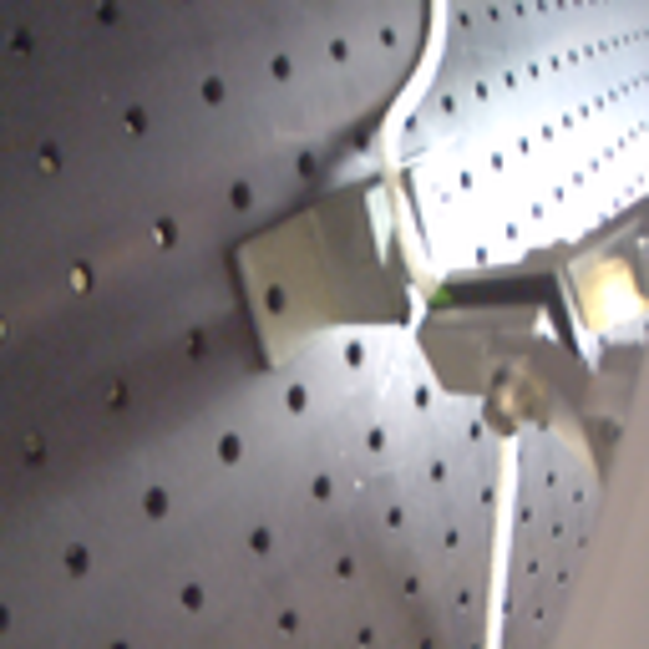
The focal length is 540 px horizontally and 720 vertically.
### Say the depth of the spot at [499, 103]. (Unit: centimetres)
22.6cm

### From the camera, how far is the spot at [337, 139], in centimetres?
17.4cm

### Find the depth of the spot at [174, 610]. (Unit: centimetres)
14.4cm

